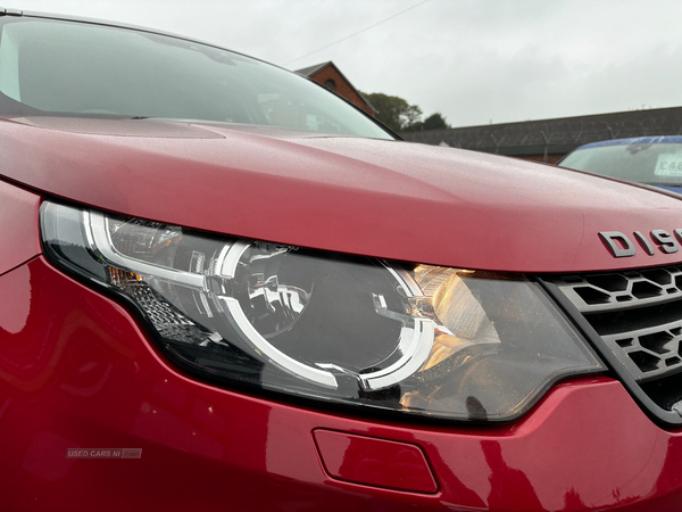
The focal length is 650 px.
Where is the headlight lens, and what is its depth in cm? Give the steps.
Position in the image: (327, 316)
Edge pixels: (50, 253), (596, 371)
Apparent span = √((596 - 50)² + (371 - 253)²) = 559 px
Actual span ≈ 53.7 cm
Depth = focal length × actual span / apparent span = 650 × 53.7 / 559 = 62.4 cm
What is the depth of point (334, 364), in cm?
61.1
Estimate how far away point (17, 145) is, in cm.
74.1
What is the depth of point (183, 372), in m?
0.60
